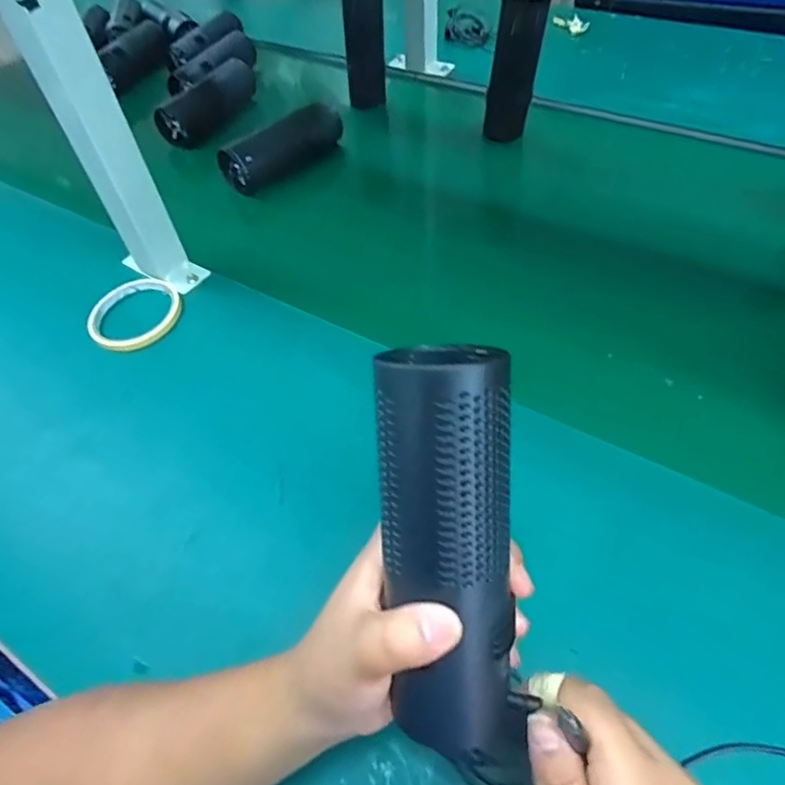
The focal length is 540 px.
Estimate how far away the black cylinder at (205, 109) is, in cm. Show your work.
Edge pixels: (161, 134), (255, 73)
True span ≈ 16.1 cm
Span in pixels = √((255 − 161)² + (134 − 73)²) = 112 px
Depth = focal length × true span ÷ span in pixels = 540 × 16.1 ÷ 112 = 77.6 cm
